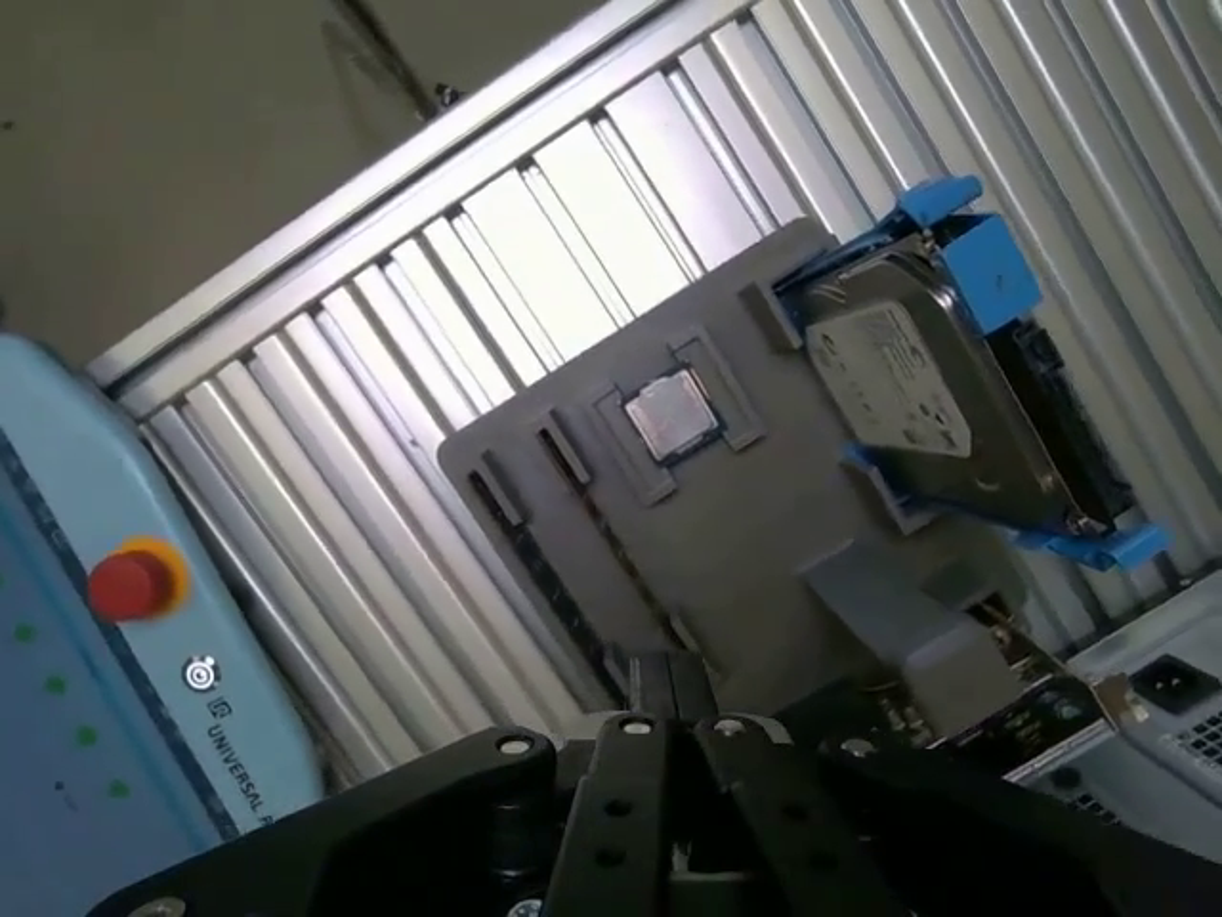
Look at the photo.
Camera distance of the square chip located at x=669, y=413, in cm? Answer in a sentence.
From the viewpoint of this photo, the square chip located at x=669, y=413 is 33.9 cm away.
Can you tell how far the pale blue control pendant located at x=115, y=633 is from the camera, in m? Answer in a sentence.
In this image, the depth of the pale blue control pendant located at x=115, y=633 is roughly 0.338 m.
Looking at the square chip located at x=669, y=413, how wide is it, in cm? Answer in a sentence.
Width-wise, the square chip located at x=669, y=413 comes in at 3.4 cm.
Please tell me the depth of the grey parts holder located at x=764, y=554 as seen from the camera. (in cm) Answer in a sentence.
From where the picture was taken, the grey parts holder located at x=764, y=554 is about 35.8 cm away.
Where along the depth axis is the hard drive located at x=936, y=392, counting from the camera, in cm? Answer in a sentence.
In camera coordinates, the hard drive located at x=936, y=392 has a depth of 23.9 cm.
